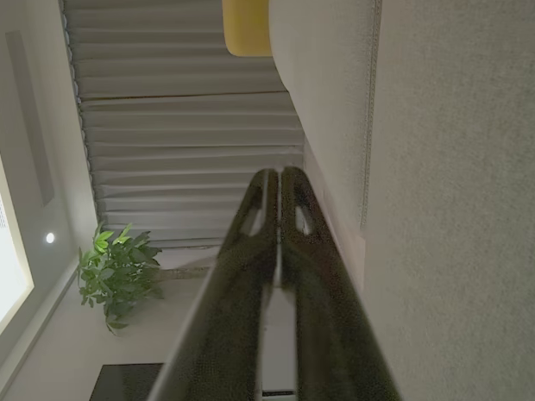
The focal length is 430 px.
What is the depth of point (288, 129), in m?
3.769
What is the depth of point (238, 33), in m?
2.712
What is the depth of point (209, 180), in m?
3.884
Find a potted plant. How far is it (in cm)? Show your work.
Position in the image: (119, 266)
Edge pixels: (94, 242), (141, 300)
Span in the image = sqrt((141 - 94)^2 + (300 - 242)^2) = 75 px
Real span ≈ 57.9 cm
Depth = focal length * real span / span in the image = 430 * 57.9 / 75 = 332.0 cm
